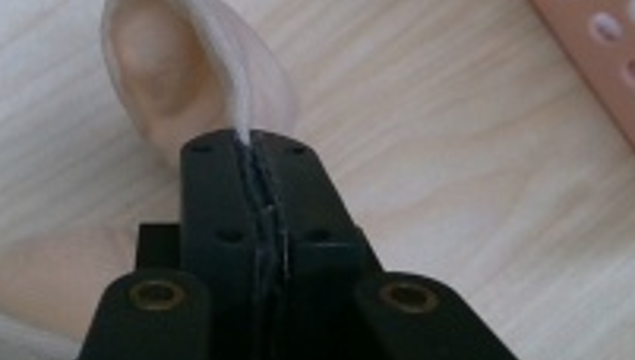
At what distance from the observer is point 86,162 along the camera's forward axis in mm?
188

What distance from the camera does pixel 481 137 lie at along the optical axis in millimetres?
214

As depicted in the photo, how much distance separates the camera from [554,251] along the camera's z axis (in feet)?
0.711

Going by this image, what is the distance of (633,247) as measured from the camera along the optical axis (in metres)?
0.222

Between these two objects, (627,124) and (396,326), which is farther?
(627,124)

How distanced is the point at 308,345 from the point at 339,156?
0.122 meters

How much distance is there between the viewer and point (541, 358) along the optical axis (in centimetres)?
21.3

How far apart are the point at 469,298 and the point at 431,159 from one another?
41mm

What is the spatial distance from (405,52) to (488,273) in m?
0.069

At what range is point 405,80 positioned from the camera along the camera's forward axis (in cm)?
21.0

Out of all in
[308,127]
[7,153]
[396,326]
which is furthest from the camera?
[308,127]

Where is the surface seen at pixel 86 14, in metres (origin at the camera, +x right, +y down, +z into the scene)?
(-0.067, -0.048, 0.190)

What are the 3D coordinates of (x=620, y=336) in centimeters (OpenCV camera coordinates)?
(8.5, 4.5, 21.9)

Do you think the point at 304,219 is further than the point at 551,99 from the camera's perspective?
No

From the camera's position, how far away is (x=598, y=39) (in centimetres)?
20.4

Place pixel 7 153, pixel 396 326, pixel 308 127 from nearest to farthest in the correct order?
pixel 396 326 → pixel 7 153 → pixel 308 127

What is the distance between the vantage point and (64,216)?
0.608ft

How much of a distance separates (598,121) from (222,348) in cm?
17.1

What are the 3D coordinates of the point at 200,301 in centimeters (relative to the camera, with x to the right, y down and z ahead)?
(-1.3, 1.3, 7.3)

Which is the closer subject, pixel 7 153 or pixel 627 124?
pixel 7 153

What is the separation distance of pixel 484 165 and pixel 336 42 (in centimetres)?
5.6

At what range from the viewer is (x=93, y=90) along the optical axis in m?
0.189
